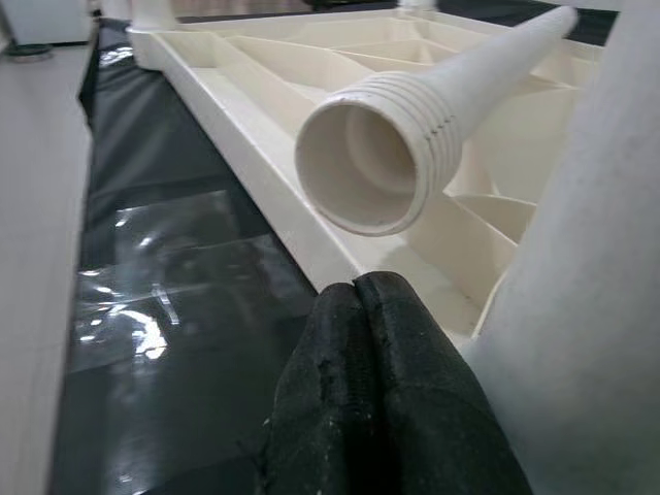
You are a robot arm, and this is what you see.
closer to viewer the spot at pixel [154, 460] vs the spot at pixel [550, 456] = the spot at pixel [550, 456]
the spot at pixel [557, 359] depth from viewpoint = 7 centimetres
sensor-to-spot at pixel [594, 147] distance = 7 centimetres
farther from camera (the spot at pixel [184, 198] vs the spot at pixel [498, 314]) = the spot at pixel [184, 198]
the spot at pixel [291, 203] distance to camera = 17 centimetres
distance the spot at pixel [154, 460] to the spot at pixel [550, 456] = 11 centimetres
est. distance the spot at pixel [594, 147] to the spot at pixel [184, 198] = 21 centimetres
distance from the spot at pixel [291, 203] to the spot at pixel [557, 359] = 12 centimetres
